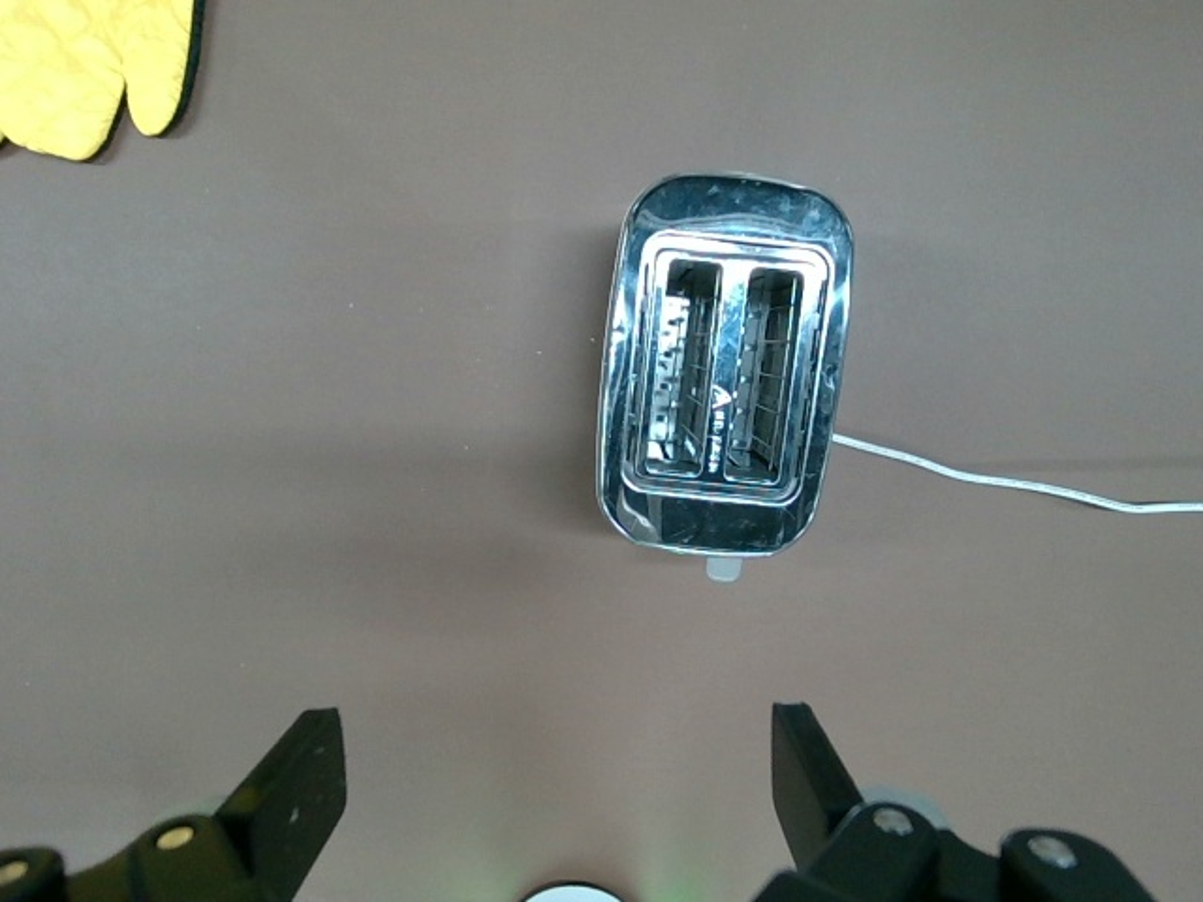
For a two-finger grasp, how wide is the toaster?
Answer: approximately 6.1 inches
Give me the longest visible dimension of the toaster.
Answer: approximately 9.7 inches
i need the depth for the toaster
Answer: approximately 18.7 inches
